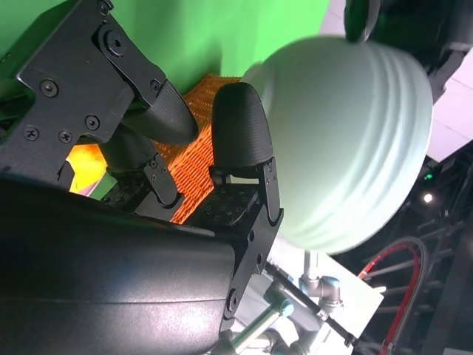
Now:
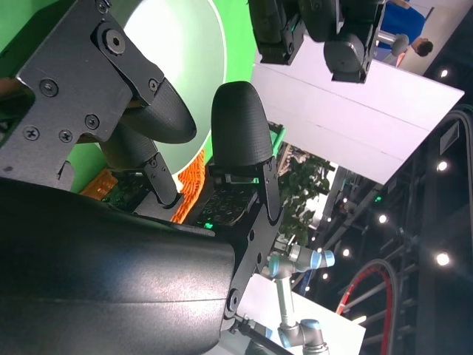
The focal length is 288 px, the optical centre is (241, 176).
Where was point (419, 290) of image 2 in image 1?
[449, 274]
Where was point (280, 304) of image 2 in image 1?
[305, 257]
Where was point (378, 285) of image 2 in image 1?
[406, 261]
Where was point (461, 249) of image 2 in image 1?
out of view
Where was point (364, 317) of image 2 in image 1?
[384, 288]
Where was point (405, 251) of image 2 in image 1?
[444, 235]
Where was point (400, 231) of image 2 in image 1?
[445, 213]
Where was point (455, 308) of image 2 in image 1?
out of view
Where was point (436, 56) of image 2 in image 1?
out of view
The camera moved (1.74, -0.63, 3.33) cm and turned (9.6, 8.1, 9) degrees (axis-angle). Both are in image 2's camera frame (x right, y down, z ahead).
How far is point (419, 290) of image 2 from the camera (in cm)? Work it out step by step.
In image 1: (449, 274)
Lens distortion: small
Corrected for the turn = (449, 274) rotated by (-9.6, -8.1, -9) degrees = (418, 289)
Disparity in x = 418 - 419 = -1 px, too small to triangulate
Depth ≈ 373.0 cm
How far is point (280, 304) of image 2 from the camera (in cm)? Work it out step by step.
In image 1: (305, 257)
Lens distortion: small
Corrected for the turn = (305, 257) rotated by (-9.6, -8.1, -9) degrees = (282, 301)
Disparity in y = 301 - 304 = -3 px, too small to triangulate
Depth ≈ 168.3 cm
